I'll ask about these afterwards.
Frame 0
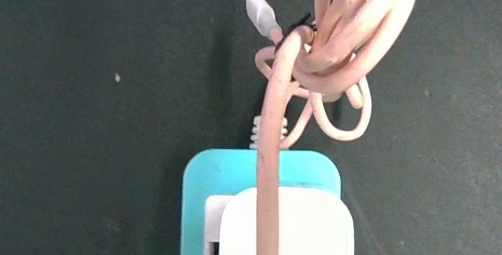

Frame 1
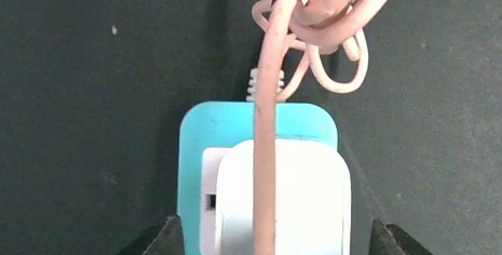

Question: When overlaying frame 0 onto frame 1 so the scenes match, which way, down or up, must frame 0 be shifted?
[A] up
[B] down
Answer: [A] up

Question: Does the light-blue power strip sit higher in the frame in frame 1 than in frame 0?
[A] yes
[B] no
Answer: [A] yes

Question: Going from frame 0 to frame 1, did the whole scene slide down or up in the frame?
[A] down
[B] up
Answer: [B] up

